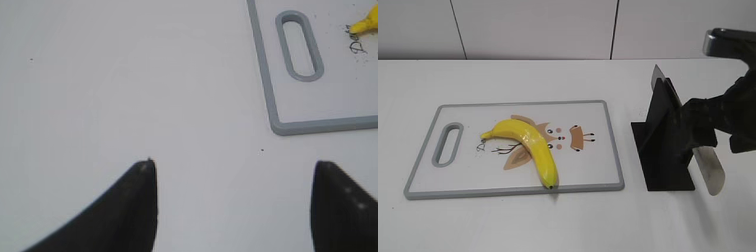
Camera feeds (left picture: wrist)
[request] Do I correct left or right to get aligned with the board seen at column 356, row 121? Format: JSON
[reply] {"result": "right"}
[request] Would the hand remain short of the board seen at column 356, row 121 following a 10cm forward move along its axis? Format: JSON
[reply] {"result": true}
